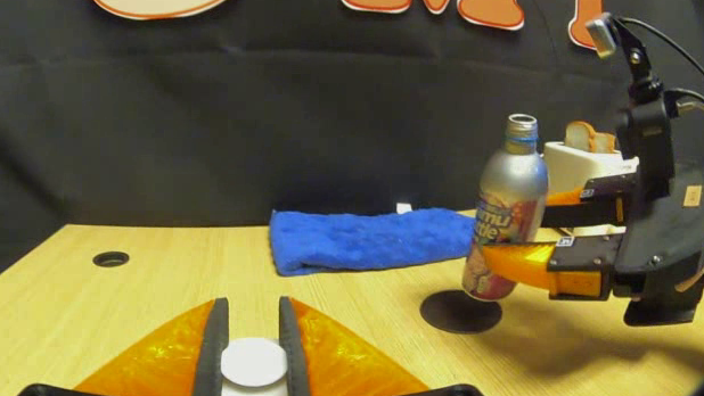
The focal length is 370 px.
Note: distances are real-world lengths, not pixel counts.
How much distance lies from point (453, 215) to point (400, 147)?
15.9 centimetres

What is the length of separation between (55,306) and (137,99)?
367 mm

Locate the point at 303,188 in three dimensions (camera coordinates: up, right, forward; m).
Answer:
(0.018, -0.081, 0.609)

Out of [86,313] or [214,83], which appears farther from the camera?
[214,83]

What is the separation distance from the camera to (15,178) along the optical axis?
0.420 metres

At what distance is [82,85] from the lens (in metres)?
0.419

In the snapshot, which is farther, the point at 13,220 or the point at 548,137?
the point at 548,137

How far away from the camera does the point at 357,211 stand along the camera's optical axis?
0.655 metres

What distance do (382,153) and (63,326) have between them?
540 millimetres

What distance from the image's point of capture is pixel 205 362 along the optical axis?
0.096 meters

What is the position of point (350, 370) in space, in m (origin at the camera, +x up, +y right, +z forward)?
(-0.061, 0.003, 0.103)

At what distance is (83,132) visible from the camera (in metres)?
0.449

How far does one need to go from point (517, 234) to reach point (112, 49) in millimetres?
587

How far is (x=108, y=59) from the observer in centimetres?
42.1

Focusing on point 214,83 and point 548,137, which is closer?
point 214,83

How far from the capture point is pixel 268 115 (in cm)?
53.8

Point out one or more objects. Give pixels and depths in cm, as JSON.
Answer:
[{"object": "white teacup lid", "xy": [254, 363], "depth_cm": 10.4}, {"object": "bottle", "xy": [506, 209], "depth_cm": 27.7}, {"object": "blue cloth", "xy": [371, 238], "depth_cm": 51.6}, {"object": "black coaster", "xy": [460, 312], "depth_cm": 37.2}, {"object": "wooden table", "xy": [64, 306], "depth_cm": 29.3}]

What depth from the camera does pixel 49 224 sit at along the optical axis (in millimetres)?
484
